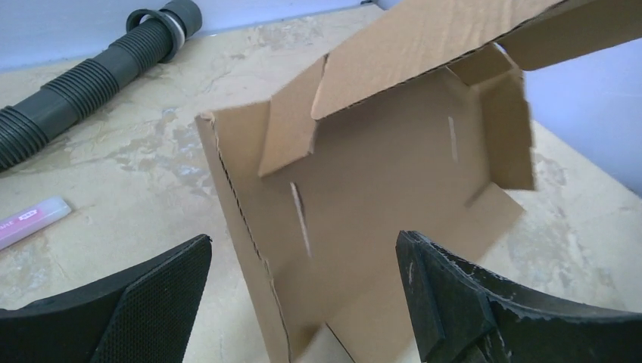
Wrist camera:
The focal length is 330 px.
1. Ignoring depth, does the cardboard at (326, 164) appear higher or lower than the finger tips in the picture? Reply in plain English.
In the picture, the cardboard at (326, 164) appears higher than the finger tips.
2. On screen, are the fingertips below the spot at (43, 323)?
No.
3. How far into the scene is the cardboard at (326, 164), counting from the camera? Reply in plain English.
Looks like 25.3 cm.
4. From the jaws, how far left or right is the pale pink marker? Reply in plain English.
Around 25.0 cm to the left.
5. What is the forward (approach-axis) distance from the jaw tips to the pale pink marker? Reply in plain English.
Estimated 9.1 cm.
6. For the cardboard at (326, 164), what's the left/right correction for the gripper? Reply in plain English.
For the cardboard at (326, 164): 0.9 cm to the right.
